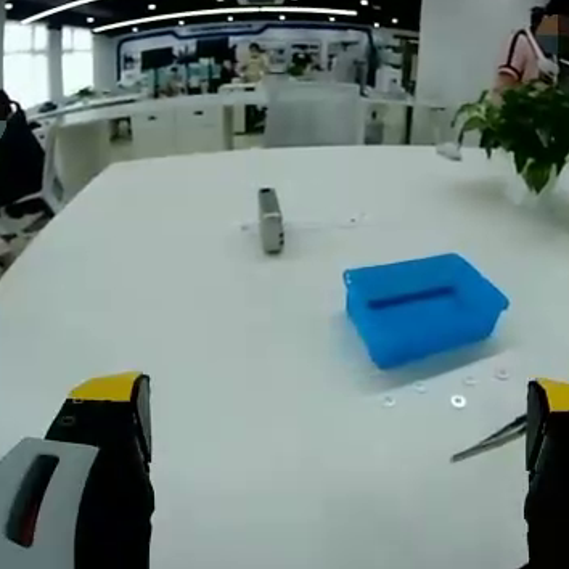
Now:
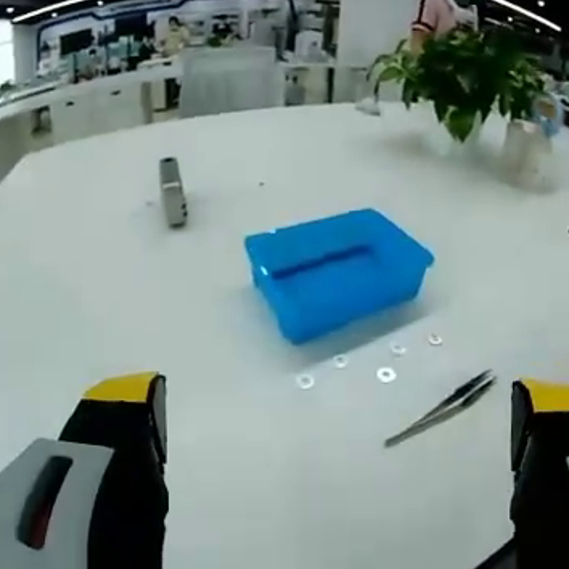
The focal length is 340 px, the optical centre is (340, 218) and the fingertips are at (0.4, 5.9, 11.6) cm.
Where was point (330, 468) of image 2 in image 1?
[401, 478]
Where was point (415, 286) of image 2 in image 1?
[490, 327]
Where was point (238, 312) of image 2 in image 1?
[329, 337]
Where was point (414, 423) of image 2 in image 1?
[478, 443]
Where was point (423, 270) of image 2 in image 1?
[498, 313]
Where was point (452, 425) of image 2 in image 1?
[510, 448]
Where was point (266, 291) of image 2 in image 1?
[357, 320]
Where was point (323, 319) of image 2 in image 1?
[408, 349]
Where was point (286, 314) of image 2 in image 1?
[375, 342]
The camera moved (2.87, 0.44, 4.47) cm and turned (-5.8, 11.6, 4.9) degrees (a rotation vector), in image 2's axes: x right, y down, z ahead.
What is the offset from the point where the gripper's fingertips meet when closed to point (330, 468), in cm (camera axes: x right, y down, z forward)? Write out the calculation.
Match in image 1: (401, 478)
Lens distortion: too large to triangulate
Depth ≈ 19.9 cm
Right of the camera ≈ -0.8 cm
Down from the camera ≈ 18.2 cm
Offset = (right, down, depth) − fingertips = (-0.8, 18.2, 19.9) − (0.4, 5.9, 11.6) = (-1.2, 12.3, 8.3) cm
Is that point where the fingertips would close? no
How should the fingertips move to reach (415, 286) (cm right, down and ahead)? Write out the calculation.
Match in image 1: (490, 327)
Lens distortion: too large to triangulate
Depth ≈ 34.9 cm
Right of the camera ≈ 7.9 cm
Down from the camera ≈ 7.3 cm
Offset = (right, down, depth) − fingertips = (7.9, 7.3, 34.9) − (0.4, 5.9, 11.6) = (7.5, 1.4, 23.3) cm
Is that point where the fingertips would close? no
